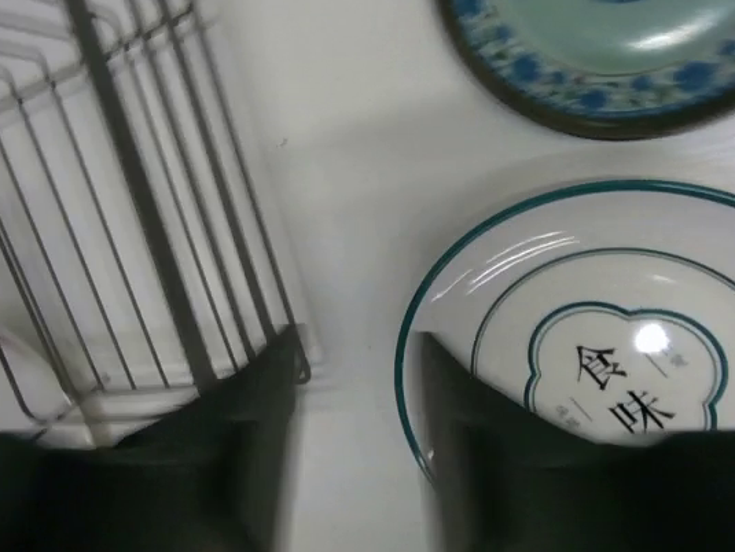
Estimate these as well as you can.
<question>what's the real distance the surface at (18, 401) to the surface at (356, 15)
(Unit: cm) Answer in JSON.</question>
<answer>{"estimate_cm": 41.0}</answer>
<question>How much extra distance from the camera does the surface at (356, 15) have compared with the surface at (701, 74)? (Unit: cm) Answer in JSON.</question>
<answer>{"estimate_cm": 4.6}</answer>
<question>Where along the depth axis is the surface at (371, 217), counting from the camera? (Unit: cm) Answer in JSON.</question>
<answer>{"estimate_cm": 26.9}</answer>
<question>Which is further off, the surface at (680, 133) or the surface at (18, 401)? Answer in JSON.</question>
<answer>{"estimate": "surface at (18, 401)"}</answer>
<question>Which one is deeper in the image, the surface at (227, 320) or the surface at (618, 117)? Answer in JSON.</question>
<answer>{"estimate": "surface at (227, 320)"}</answer>
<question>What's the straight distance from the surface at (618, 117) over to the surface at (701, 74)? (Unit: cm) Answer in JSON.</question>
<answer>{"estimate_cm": 3.0}</answer>
